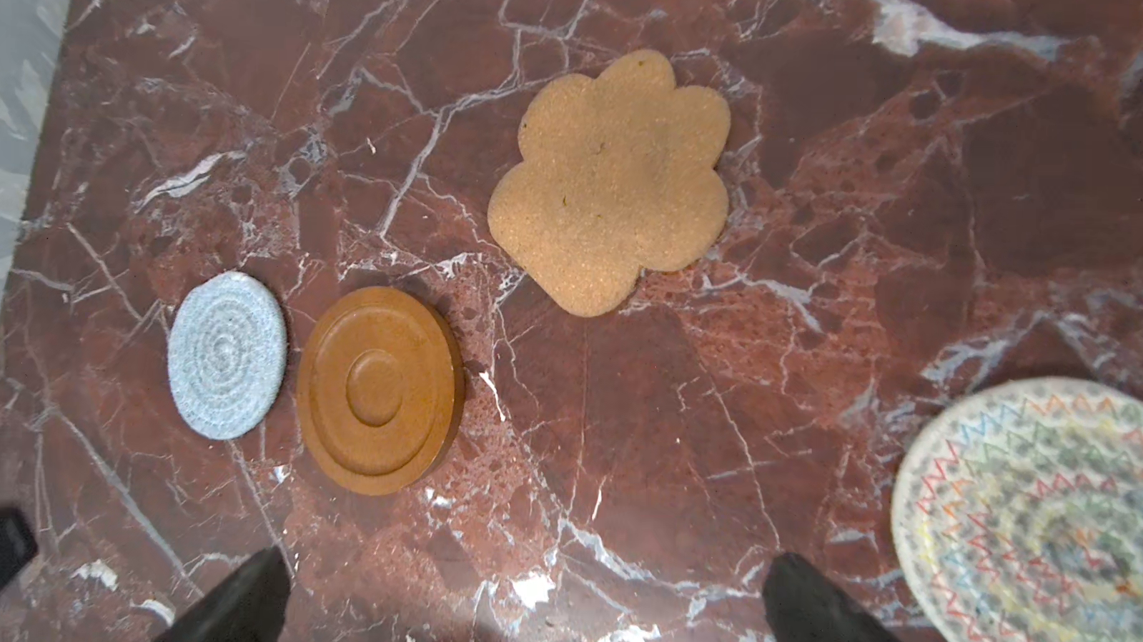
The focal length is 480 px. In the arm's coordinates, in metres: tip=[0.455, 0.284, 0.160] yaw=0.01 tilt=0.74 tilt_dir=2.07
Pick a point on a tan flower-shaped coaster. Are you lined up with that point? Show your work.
Tan flower-shaped coaster: pixel (610, 203)
Going straight down, the gripper lands at: (635, 462)
Offset right in the picture ≈ -0.005 m
Offset up in the picture ≈ 0.117 m
Picture right, in the arm's axes = (cos(yaw), sin(yaw)) = (cos(0.01), sin(0.01)) = (1.000, 0.010)
Picture up, in the arm's axes = (-sin(yaw), cos(yaw)) = (-0.010, 1.000)
Move = offset right · picture right + offset up · picture up = -0.005 · (1.000, 0.010) + 0.117 · (-0.010, 1.000) = (-0.006, 0.117) m
Goal = tip + move = (0.455, 0.284) + (-0.006, 0.117) = (0.449, 0.401) m
Length of the move = √((-0.006)² + 0.117²) = 0.117 m
Lined up (within 0.02 m)? 0.117 ≥ 0.02, so no
